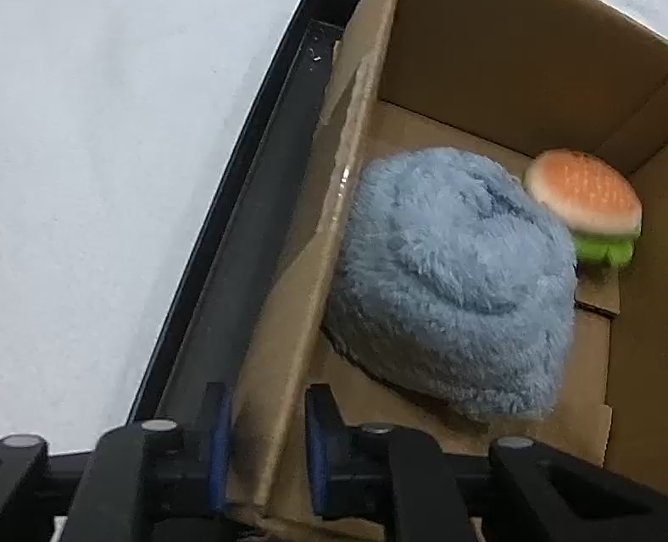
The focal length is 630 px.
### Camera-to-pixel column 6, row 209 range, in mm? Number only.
225

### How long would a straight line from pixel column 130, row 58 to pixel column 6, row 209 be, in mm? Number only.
93

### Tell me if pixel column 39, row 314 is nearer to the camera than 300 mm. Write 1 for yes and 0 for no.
1

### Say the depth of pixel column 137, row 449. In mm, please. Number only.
93

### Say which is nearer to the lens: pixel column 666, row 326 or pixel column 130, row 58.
pixel column 666, row 326

